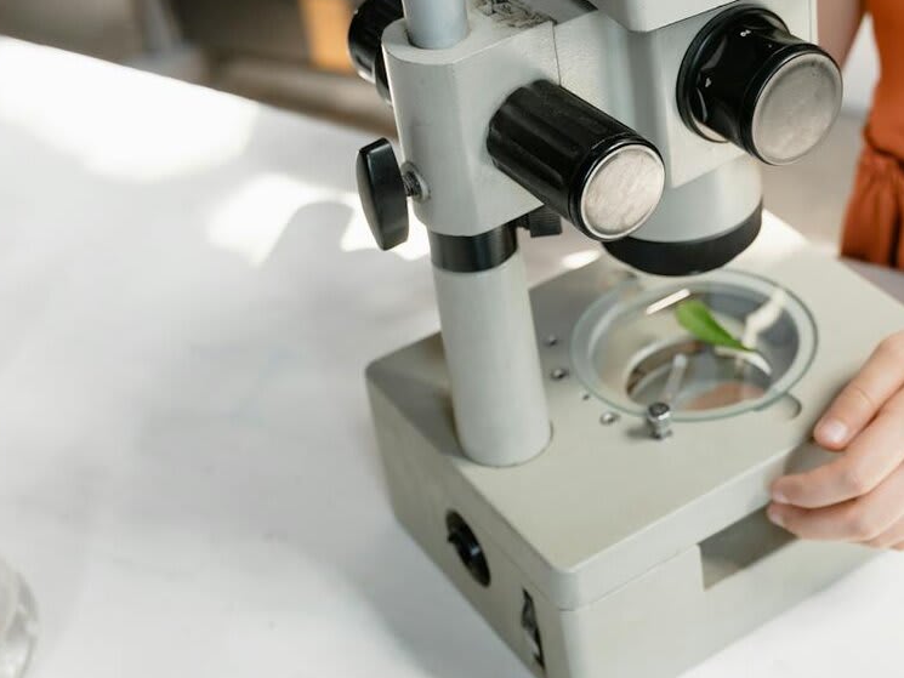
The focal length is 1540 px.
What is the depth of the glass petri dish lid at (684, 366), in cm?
74.4
